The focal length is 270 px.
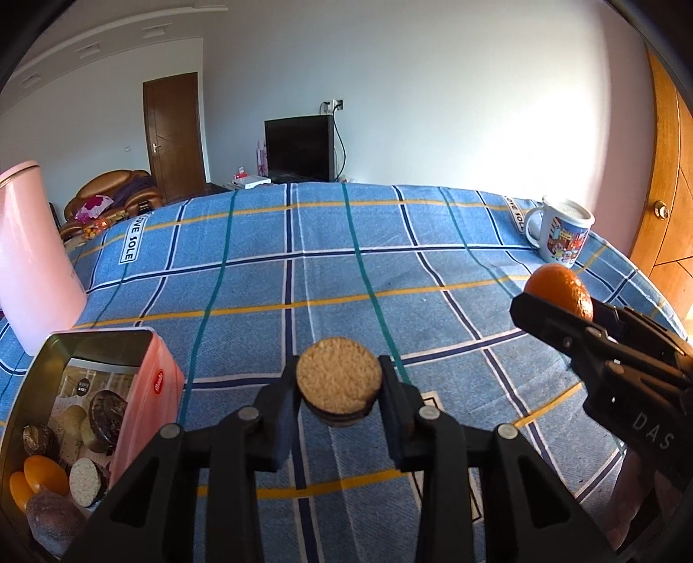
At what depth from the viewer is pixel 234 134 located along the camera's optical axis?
2497 mm

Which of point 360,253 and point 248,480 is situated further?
point 360,253

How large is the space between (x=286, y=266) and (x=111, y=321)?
21.3cm

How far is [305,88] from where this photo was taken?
1.460m

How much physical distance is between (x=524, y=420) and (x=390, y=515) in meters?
0.112

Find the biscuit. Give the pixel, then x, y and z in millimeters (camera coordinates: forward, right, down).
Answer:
(338, 381), at (96, 0, 32)

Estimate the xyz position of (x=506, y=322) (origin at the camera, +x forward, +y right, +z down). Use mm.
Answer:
(216, 161, 25)

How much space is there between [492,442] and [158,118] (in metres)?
4.492

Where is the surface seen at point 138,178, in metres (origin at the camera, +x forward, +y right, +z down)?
(2.384, -2.535, -1.496)

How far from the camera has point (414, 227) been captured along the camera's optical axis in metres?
0.335

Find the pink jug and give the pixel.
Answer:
[30,260]

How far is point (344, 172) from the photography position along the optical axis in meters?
1.586

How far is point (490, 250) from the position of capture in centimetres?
33.2

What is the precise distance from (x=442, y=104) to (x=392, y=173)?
0.501 meters

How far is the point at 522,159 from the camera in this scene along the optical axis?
813mm

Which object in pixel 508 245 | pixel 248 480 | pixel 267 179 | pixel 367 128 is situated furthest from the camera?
pixel 267 179

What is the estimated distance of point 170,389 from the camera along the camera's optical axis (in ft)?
0.459

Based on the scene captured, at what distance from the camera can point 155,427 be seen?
0.112 m

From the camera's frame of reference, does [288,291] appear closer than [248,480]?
No
